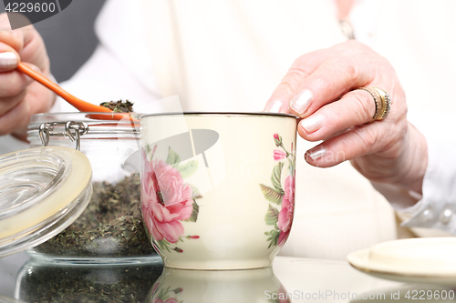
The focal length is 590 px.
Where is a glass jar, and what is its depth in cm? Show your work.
Position in the image: (109, 189)
Edge pixels: (86, 113), (109, 262)
Span in pixels = sqrt((109 - 86)^2 + (262 - 113)^2) = 151 px
Physical span: about 8.9 cm
Distance from the camera = focal length * physical span / span in pixels = 590 * 8.9 / 151 = 34.8 cm
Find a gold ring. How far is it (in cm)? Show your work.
Position in the image: (379, 103)
Edge pixels: (375, 87), (384, 117)
Span in pixels = sqrt((384 - 375)^2 + (117 - 87)^2) = 31 px
Physical span: about 2.1 cm
Distance from the camera = focal length * physical span / span in pixels = 590 * 2.1 / 31 = 40.0 cm
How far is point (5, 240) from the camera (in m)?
0.27
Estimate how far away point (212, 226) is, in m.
0.30
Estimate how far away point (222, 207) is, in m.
0.30
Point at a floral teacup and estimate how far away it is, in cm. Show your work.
Position in the image: (218, 187)
Edge pixels: (203, 267), (231, 115)
Span in pixels = sqrt((231 - 203)^2 + (267 - 115)^2) = 155 px
Physical span: about 8.0 cm
Distance from the camera = focal length * physical span / span in pixels = 590 * 8.0 / 155 = 30.5 cm
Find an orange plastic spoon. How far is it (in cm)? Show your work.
Position in the image: (61, 91)
Edge pixels: (17, 65), (108, 112)
Span in pixels = sqrt((108 - 17)^2 + (112 - 65)^2) = 102 px
Physical span: about 6.8 cm
Distance from the camera = focal length * physical span / span in pixels = 590 * 6.8 / 102 = 39.3 cm
